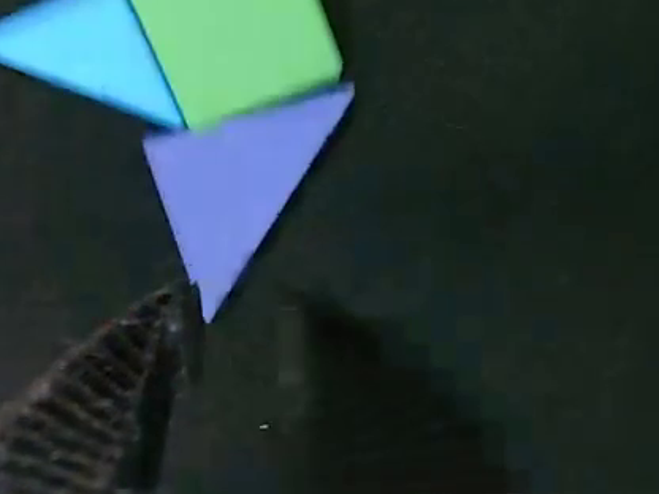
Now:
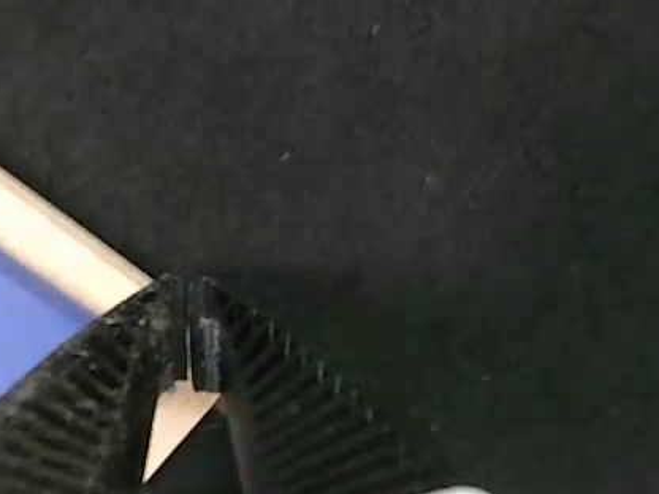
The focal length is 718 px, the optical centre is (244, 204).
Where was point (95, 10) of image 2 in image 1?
out of view
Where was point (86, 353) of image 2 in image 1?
on the gripper
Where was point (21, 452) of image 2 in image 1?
on the gripper
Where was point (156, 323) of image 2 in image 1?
on the gripper
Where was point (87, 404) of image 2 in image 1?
on the gripper
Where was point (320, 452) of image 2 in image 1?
on the gripper
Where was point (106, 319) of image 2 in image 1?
on the gripper
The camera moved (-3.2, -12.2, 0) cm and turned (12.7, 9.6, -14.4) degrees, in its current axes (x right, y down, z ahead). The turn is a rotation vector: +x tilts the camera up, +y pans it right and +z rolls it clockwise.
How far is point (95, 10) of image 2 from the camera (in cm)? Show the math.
Match in image 1: out of view, so can't triangulate
Depth by eye ~ 12.2 cm
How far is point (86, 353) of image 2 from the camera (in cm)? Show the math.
Match in image 1: it moves with the camera, so can't triangulate
Depth by eye ~ 10.7 cm
